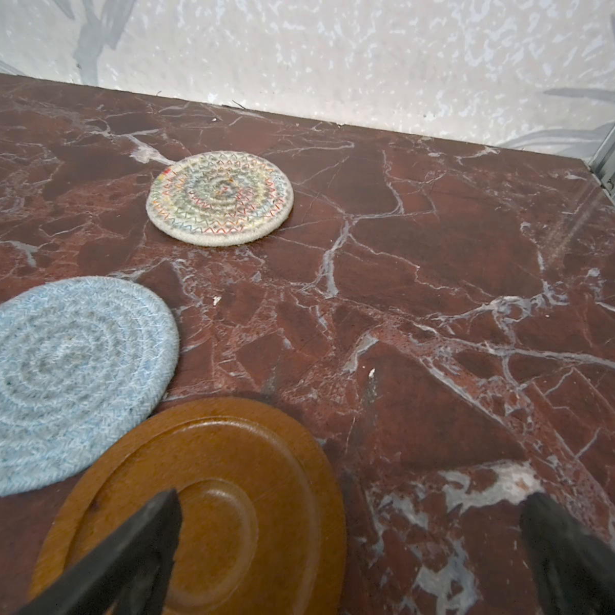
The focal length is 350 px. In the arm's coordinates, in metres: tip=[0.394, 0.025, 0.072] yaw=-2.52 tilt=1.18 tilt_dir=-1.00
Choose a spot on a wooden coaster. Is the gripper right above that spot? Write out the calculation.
Wooden coaster: at (244, 464)
Where the gripper would land: (326, 544)
Gap right in the picture ≈ -0.037 m
Gap up in the picture ≈ 0.028 m
Picture right, in the arm's axes = (cos(yaw), sin(yaw)) = (cos(-2.52), sin(-2.52)) = (-0.813, -0.582)
Picture up, in the arm's axes = (-sin(yaw), cos(yaw)) = (0.582, -0.813)
Move = gap right × picture right + gap up × picture up = -0.037 × (-0.813, -0.582) + 0.028 × (0.582, -0.813) = (0.046, -0.001) m
Goal = tip + move = (0.394, 0.025) + (0.046, -0.001) = (0.440, 0.024) m
Length of the move = √(0.046² + (-0.001)²) = 0.046 m
Lined up (within 0.02 m)? 0.046 ≥ 0.02, so no
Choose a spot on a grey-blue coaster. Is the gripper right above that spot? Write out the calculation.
Grey-blue coaster: at (56, 374)
Where the gripper would land: (326, 544)
Gap right in the picture ≈ -0.131 m
Gap up in the picture ≈ 0.064 m
Picture right, in the arm's axes = (cos(yaw), sin(yaw)) = (cos(-2.52), sin(-2.52)) = (-0.813, -0.582)
Picture up, in the arm's axes = (-sin(yaw), cos(yaw)) = (0.582, -0.813)
Move = gap right × picture right + gap up × picture up = -0.131 × (-0.813, -0.582) + 0.064 × (0.582, -0.813) = (0.144, 0.024) m
Goal = tip + move = (0.394, 0.025) + (0.144, 0.024) = (0.538, 0.049) m
Length of the move = √(0.144² + 0.024²) = 0.146 m
Lined up (within 0.02 m)? 0.146 ≥ 0.02, so no
